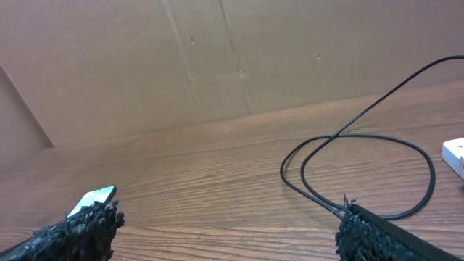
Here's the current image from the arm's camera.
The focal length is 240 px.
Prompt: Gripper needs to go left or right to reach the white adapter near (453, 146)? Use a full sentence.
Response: Relative to the gripper, the white adapter near (453, 146) is on the right.

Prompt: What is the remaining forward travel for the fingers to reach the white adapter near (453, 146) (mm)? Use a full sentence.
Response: Along the tool axis, the white adapter near (453, 146) sits beyond the tool tip by 192 millimetres.

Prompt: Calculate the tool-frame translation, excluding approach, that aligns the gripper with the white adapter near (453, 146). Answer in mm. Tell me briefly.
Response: You'd move 284 millimetres to the right and 72 millimetres down.

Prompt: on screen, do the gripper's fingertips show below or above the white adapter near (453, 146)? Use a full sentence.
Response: The gripper's fingertips appear below the white adapter near (453, 146) in the frame.

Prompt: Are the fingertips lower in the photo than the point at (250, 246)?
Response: No.

